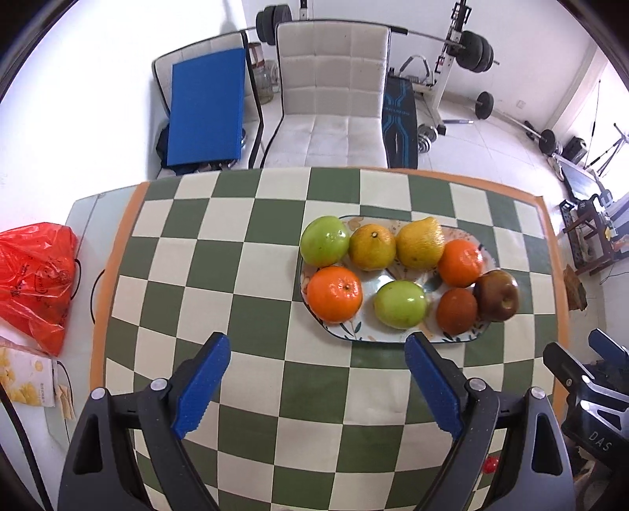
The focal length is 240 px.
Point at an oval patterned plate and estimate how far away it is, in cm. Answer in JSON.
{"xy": [397, 336], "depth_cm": 25.6}
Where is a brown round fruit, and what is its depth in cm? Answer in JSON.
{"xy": [457, 310], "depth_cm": 23.2}
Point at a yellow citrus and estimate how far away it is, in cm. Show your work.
Location: (372, 247)
Opposite edges: (372, 223), (372, 271)
Apparent size = 271 - 223 = 48 px
Actual size ≈ 5.4 cm
Distance from the camera = focal length · actual size / apparent size = 240 · 5.4 / 48 = 27.0 cm
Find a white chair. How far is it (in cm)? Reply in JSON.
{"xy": [334, 98], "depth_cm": 76.1}
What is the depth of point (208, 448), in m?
0.233
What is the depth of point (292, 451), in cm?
23.5
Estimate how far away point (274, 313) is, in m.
0.294
